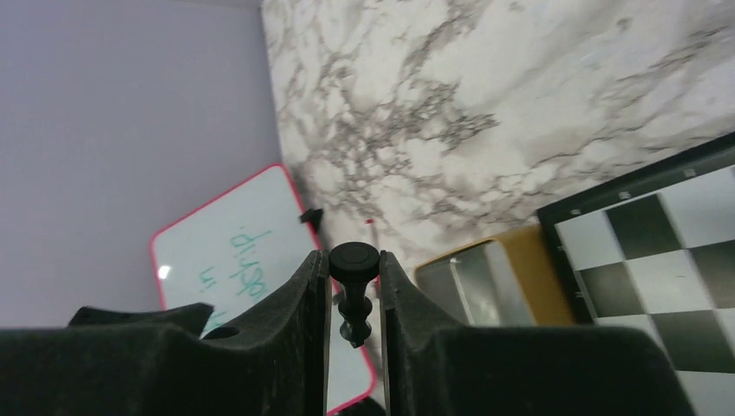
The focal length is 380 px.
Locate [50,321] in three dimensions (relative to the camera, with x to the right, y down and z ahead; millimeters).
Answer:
(-547, 191, 637)

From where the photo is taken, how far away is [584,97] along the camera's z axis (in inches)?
9.43

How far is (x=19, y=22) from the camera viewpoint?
2.003ft

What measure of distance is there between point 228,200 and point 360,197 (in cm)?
29.3

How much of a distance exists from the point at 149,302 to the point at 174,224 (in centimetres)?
16.0

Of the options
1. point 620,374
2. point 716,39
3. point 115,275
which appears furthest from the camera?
point 115,275

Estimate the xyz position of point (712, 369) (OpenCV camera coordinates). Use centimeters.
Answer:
(17.6, 8.2, 19.1)

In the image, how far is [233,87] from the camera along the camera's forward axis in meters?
0.776

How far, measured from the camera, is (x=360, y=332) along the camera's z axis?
149 millimetres

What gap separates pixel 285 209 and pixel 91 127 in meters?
0.378

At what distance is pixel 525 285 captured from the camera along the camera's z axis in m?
0.247

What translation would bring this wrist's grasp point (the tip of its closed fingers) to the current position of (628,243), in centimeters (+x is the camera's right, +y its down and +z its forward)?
(15.5, 0.0, 6.6)

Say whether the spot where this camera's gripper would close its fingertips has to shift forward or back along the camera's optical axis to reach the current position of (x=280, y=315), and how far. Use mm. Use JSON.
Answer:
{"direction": "back", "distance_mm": 67}

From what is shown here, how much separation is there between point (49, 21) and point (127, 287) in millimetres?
475

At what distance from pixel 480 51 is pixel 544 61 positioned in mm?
61

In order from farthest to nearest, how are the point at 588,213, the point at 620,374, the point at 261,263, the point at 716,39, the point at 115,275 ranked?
the point at 115,275, the point at 261,263, the point at 588,213, the point at 716,39, the point at 620,374

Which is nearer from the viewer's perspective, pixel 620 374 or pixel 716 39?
pixel 620 374

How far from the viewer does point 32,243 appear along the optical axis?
623 mm

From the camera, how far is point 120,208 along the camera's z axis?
2.241 feet

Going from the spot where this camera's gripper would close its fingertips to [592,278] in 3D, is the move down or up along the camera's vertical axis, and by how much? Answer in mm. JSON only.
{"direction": "down", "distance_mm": 25}

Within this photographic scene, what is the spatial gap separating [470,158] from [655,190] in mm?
152

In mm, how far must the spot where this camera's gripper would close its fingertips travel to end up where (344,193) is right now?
409

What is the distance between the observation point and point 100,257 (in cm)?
67.0

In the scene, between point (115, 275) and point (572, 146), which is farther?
point (115, 275)

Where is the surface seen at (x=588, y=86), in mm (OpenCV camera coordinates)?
(139, -79, 237)

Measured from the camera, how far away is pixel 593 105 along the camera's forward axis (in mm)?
236

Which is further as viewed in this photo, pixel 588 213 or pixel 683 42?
pixel 588 213
